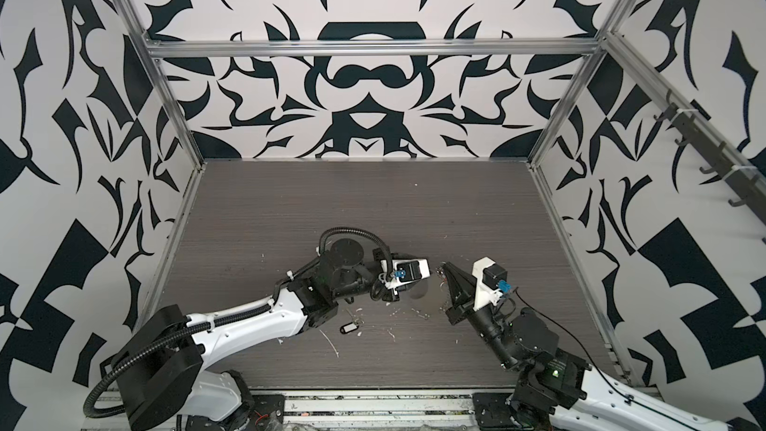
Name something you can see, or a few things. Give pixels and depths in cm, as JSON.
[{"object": "black key tag", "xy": [345, 329], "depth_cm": 87.0}]
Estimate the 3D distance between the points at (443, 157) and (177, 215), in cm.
93.4
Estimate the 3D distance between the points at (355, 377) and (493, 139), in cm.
88.2
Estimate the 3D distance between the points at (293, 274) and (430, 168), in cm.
78.0
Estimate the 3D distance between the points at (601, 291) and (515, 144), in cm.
53.2
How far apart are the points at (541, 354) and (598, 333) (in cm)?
47.9
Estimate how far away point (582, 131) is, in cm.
104.6
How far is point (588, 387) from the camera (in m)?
0.545
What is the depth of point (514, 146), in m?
1.252
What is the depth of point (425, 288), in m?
0.786
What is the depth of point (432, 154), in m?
1.290
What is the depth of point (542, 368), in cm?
54.4
